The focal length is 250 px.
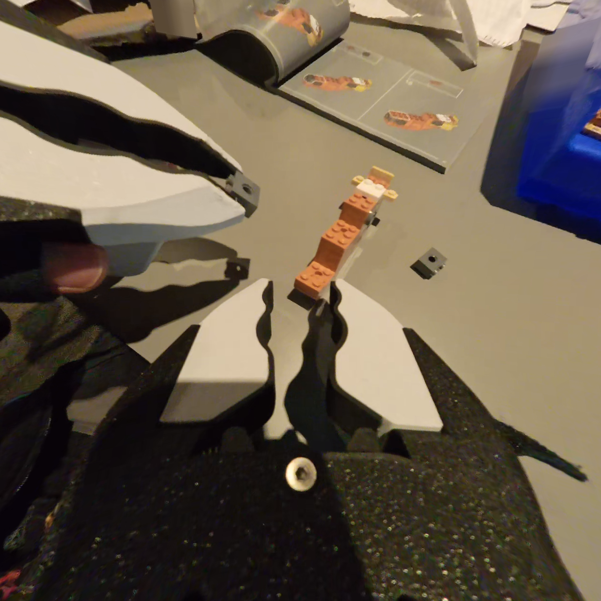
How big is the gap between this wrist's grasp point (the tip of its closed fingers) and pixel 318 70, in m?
0.26

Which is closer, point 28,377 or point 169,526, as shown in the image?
point 169,526

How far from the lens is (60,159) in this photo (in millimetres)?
73

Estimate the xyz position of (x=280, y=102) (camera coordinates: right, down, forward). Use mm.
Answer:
(-19, -195, 248)

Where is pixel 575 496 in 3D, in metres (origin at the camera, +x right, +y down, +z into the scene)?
(0.138, 0.098, 0.126)

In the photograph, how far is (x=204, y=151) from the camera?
0.10 m

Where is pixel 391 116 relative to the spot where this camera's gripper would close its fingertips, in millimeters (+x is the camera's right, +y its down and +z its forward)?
(86, -164, 94)

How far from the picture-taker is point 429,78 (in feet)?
0.87

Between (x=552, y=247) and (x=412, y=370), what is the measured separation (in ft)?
0.65

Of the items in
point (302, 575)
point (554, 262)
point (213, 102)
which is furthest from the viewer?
point (213, 102)

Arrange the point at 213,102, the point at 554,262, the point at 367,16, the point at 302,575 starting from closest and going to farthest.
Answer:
the point at 302,575, the point at 554,262, the point at 213,102, the point at 367,16

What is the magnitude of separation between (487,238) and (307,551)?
0.729 ft

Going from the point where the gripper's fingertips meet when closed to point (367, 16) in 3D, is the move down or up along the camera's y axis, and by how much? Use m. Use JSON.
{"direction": "up", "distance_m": 0.342}

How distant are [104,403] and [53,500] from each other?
0.291 feet

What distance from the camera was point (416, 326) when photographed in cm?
16.0

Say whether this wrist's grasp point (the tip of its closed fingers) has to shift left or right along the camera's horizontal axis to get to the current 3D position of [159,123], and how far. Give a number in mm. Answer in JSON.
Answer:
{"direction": "left", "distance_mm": 52}

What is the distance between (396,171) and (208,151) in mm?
171

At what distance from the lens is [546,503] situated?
125mm

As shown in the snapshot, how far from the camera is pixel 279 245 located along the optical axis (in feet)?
0.59

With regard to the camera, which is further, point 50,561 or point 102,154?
point 102,154

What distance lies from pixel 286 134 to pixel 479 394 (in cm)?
25.0

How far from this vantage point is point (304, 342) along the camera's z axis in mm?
153

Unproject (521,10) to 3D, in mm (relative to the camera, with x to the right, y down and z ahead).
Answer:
(260, -341, 297)

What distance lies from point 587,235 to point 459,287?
120mm

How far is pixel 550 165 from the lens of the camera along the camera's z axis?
0.552 ft

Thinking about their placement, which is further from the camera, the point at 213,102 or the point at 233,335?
the point at 213,102

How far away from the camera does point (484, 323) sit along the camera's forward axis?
0.16 meters
